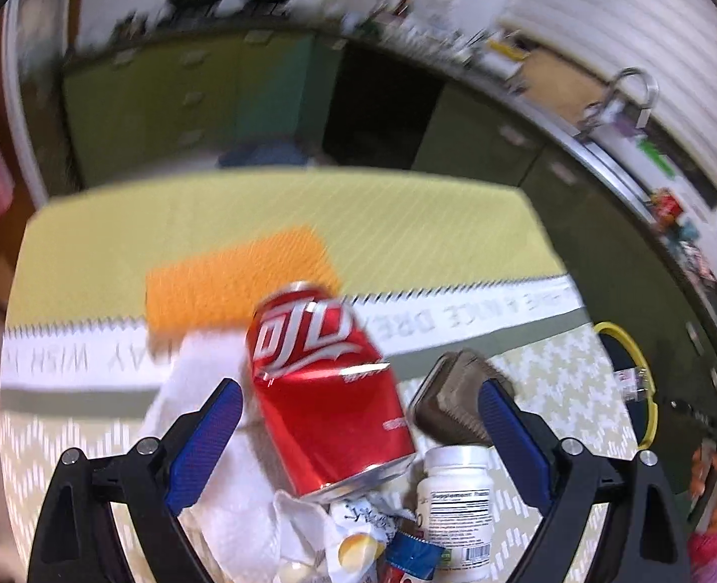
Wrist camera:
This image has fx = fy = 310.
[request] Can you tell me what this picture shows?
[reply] A black two-fingered gripper with blue pads reaches over a cluttered table holding a red can, an orange cloth or sponge, white tissue and a small white bottle, with green kitchen cabinets behind.
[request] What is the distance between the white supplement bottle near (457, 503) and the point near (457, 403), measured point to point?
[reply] 0.068 metres.
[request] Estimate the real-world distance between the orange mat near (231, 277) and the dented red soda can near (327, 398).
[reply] 0.114 metres.
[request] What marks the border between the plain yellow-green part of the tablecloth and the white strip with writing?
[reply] A row of short dark stitch-like dashes runs along the border.
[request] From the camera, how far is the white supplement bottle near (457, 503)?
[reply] 0.129 metres.
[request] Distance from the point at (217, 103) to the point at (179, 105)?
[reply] 0.198 metres.
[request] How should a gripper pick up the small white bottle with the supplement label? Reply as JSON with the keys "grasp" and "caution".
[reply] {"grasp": "close the fingers gently around the sides of the bottle and lift straight up", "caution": "avoid knocking the items crowded close beside it"}
